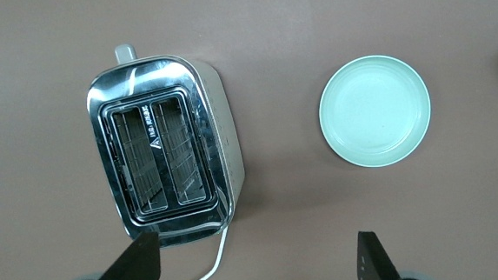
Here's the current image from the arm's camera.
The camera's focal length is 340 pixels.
Q1. Relative to the toaster, is steering to the right a move toward or away from it?
A1. away from

Q2. Would the left arm have the shorter reach to the toaster, if arms stood at the photo's left and right edges?
A2. yes

Q3. If the pale green plate at (375, 103) slid sideways at a constant speed, which way, right or left, would get it out of the photo later?
A3. left

